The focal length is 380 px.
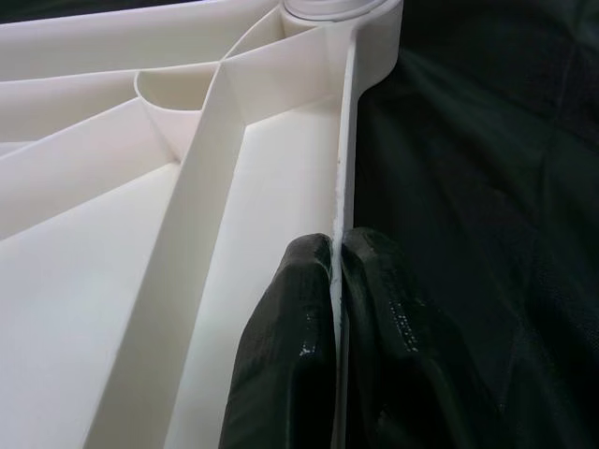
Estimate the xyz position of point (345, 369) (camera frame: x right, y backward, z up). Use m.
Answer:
(0.008, -0.074, -0.029)

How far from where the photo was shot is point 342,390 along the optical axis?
0.073 m

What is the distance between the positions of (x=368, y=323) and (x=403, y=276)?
0.039 ft

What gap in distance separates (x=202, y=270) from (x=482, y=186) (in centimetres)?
12.1

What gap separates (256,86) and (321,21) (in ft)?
0.150

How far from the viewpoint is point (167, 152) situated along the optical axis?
0.663ft

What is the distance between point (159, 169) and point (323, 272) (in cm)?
15.9

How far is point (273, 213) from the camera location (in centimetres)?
17.0

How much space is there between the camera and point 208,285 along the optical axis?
6.04 inches

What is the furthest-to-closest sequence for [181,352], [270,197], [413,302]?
[270,197], [181,352], [413,302]

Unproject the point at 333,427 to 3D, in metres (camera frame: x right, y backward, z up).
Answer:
(0.005, -0.065, -0.035)

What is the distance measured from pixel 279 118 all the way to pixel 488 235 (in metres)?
0.125

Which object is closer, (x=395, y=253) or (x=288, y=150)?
(x=395, y=253)

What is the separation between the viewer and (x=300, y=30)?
19.1 cm

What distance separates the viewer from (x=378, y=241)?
0.082m

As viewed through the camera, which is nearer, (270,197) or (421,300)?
(421,300)

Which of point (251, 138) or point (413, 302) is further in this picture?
point (251, 138)

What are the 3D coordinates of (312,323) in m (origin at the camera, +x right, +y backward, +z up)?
(0.001, -0.063, -0.016)

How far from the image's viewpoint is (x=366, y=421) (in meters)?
0.064

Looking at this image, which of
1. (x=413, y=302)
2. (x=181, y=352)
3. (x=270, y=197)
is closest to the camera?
(x=413, y=302)

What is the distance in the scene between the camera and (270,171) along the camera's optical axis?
0.617 ft

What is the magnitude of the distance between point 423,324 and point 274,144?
154mm

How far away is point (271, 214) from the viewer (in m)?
0.170
